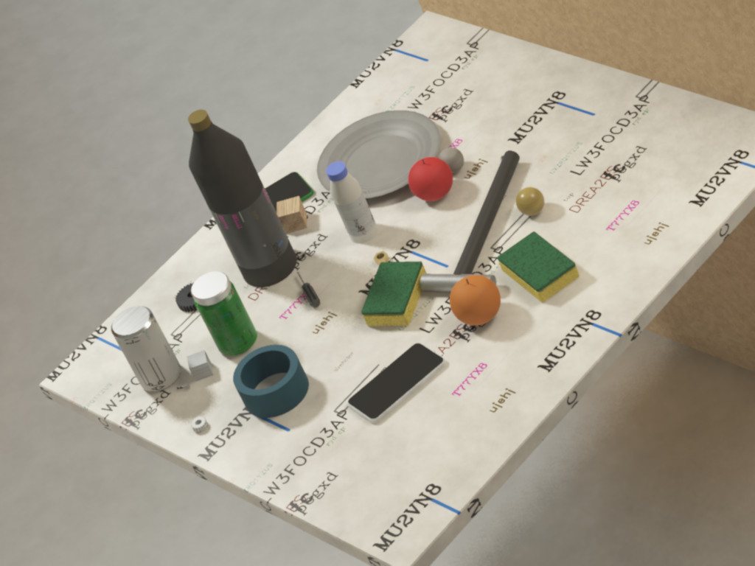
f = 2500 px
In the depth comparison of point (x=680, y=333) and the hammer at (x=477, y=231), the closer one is the hammer at (x=477, y=231).
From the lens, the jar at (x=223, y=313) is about 3.64 metres away.
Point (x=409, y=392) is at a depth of 3.52 metres.
